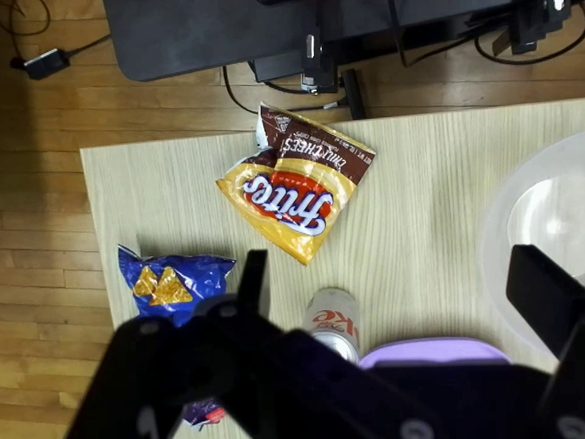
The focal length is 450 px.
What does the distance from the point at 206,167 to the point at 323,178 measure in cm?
13.0

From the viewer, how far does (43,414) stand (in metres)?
1.503

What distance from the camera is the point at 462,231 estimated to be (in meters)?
0.445

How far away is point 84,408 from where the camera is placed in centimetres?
8.6

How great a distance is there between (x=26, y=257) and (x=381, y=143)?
1309mm

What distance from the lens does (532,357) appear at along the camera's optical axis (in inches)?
18.20

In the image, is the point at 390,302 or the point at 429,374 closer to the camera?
the point at 429,374

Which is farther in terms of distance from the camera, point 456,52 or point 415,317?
point 456,52

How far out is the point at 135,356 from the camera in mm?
99

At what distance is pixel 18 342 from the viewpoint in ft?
4.759

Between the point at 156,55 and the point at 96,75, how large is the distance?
0.925 meters

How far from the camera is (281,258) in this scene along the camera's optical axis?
482 mm

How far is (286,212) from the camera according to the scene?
1.383 feet

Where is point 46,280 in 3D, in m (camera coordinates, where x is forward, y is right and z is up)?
(1.385, -0.750, -0.185)

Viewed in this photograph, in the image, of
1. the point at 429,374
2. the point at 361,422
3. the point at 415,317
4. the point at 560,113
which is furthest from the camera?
the point at 415,317

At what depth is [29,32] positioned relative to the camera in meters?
1.251

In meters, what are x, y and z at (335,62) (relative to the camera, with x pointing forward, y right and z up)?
(0.462, 0.045, 0.163)

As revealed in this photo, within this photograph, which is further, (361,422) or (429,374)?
(429,374)

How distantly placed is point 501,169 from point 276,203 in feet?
0.719

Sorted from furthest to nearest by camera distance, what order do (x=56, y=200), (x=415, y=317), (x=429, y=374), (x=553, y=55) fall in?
(x=56, y=200) → (x=553, y=55) → (x=415, y=317) → (x=429, y=374)

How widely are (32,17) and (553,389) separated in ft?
4.946

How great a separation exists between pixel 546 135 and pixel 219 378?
413 mm

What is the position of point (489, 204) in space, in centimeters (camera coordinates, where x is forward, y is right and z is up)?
(43.6, 19.4, 1.5)
